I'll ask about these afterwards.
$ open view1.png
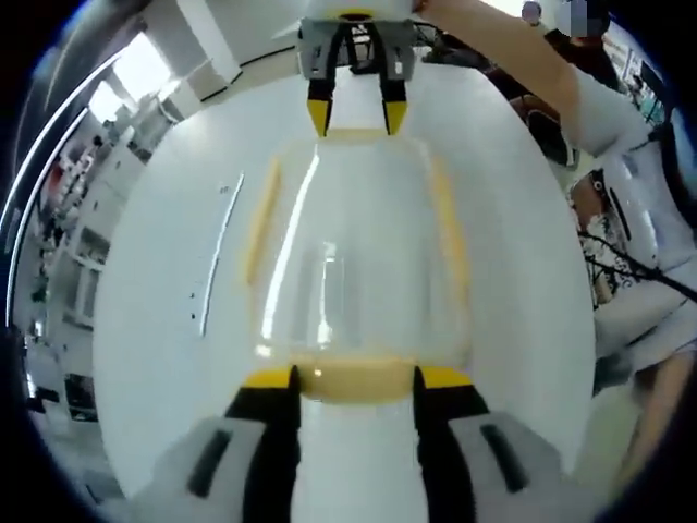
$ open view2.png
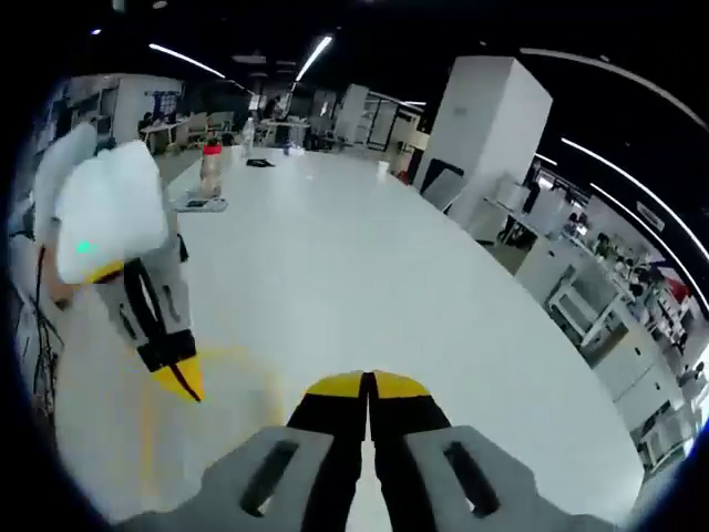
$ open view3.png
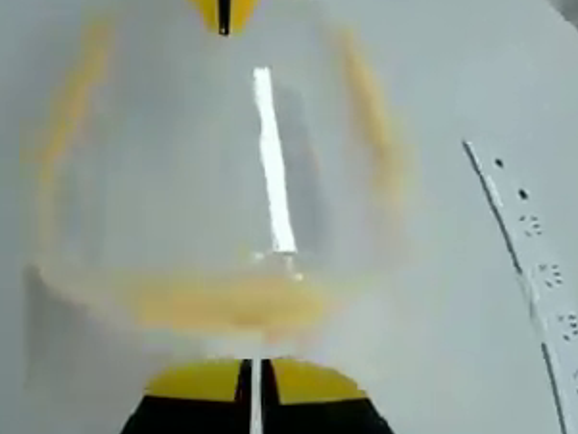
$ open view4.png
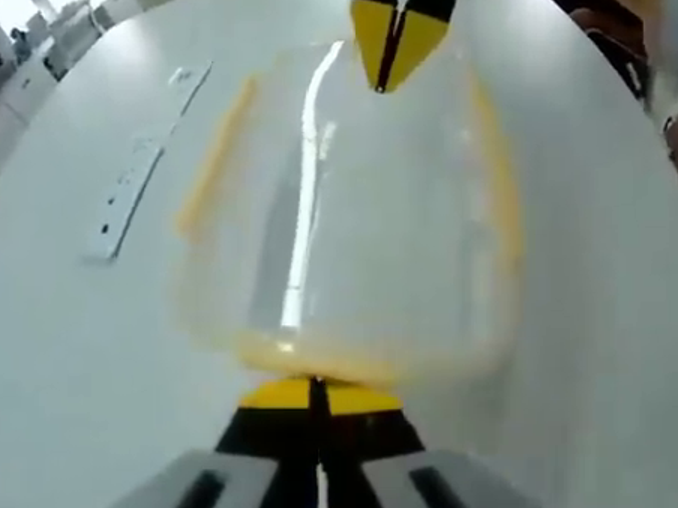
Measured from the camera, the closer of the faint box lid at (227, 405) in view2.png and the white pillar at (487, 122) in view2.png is the faint box lid.
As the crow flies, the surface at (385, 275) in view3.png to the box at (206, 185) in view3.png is 12 centimetres.
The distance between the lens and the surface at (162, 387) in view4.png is 18 centimetres.
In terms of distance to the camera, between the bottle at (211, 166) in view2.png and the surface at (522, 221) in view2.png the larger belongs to the surface at (522, 221) in view2.png.
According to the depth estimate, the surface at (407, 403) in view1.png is 20 centimetres from the camera.
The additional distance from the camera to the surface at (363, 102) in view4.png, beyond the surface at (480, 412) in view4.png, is 11 centimetres.
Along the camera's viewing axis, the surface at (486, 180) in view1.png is 29 centimetres out.
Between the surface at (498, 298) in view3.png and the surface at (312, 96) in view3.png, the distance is 20 centimetres.
